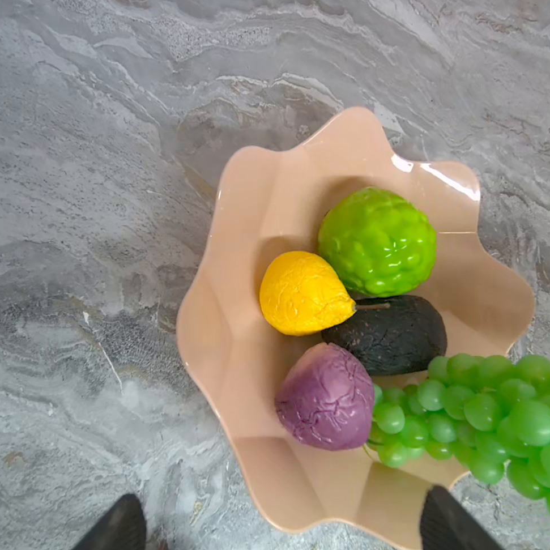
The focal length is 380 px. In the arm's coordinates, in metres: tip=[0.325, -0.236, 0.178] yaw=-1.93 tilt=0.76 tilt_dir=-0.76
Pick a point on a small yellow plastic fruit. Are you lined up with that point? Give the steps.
Small yellow plastic fruit: at (306, 303)
Spot straight below the gripper: (188, 436)
Offset right in the picture ≈ 0.058 m
Offset up in the picture ≈ 0.074 m
Picture right, in the arm's axes = (cos(yaw), sin(yaw)) = (cos(-1.93), sin(-1.93)) = (-0.352, -0.936)
Picture up, in the arm's axes = (-sin(yaw), cos(yaw)) = (0.936, -0.352)
Move = offset right * picture right + offset up * picture up = 0.058 * (-0.352, -0.936) + 0.074 * (0.936, -0.352) = (0.049, -0.080) m
New position = tip + move = (0.325, -0.236) + (0.049, -0.080) = (0.374, -0.316) m
Length of the move = sqrt(0.049^2 + (-0.080)^2) = 0.094 m
Lined up (within 0.02 m)? 0.094 >= 0.02, so no
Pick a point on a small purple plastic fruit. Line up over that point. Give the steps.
Small purple plastic fruit: at (325, 400)
Spot straight below the gripper: (188, 436)
Offset right in the picture ≈ 0.062 m
Offset up in the picture ≈ 0.022 m
Picture right, in the arm's axes = (cos(yaw), sin(yaw)) = (cos(-1.93), sin(-1.93)) = (-0.352, -0.936)
Picture up, in the arm's axes = (-sin(yaw), cos(yaw)) = (0.936, -0.352)
Move = offset right * picture right + offset up * picture up = 0.062 * (-0.352, -0.936) + 0.022 * (0.936, -0.352) = (-0.001, -0.066) m
New position = tip + move = (0.325, -0.236) + (-0.001, -0.066) = (0.324, -0.302) m
Length of the move = sqrt((-0.001)^2 + (-0.066)^2) = 0.066 m
Lined up before moving (within 0.02 m)? 0.066 >= 0.02, so no
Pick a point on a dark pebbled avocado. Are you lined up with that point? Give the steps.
Dark pebbled avocado: at (393, 336)
Spot straight below the gripper: (188, 436)
Offset right in the picture ≈ 0.119 m
Offset up in the picture ≈ 0.058 m
Picture right, in the arm's axes = (cos(yaw), sin(yaw)) = (cos(-1.93), sin(-1.93)) = (-0.352, -0.936)
Picture up, in the arm's axes = (-sin(yaw), cos(yaw)) = (0.936, -0.352)
Move = offset right * picture right + offset up * picture up = 0.119 * (-0.352, -0.936) + 0.058 * (0.936, -0.352) = (0.012, -0.132) m
New position = tip + move = (0.325, -0.236) + (0.012, -0.132) = (0.337, -0.368) m
Length of the move = sqrt(0.012^2 + (-0.132)^2) = 0.133 m
Lined up (within 0.02 m)? 0.133 >= 0.02, so no
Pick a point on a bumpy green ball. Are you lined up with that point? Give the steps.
Bumpy green ball: at (378, 239)
Spot straight below the gripper: (188, 436)
Offset right in the picture ≈ 0.096 m
Offset up in the picture ≈ 0.109 m
Picture right, in the arm's axes = (cos(yaw), sin(yaw)) = (cos(-1.93), sin(-1.93)) = (-0.352, -0.936)
Picture up, in the arm's axes = (-sin(yaw), cos(yaw)) = (0.936, -0.352)
Move = offset right * picture right + offset up * picture up = 0.096 * (-0.352, -0.936) + 0.109 * (0.936, -0.352) = (0.068, -0.128) m
New position = tip + move = (0.325, -0.236) + (0.068, -0.128) = (0.393, -0.364) m
Length of the move = sqrt(0.068^2 + (-0.128)^2) = 0.145 m
Lined up (within 0.02 m)? 0.145 >= 0.02, so no
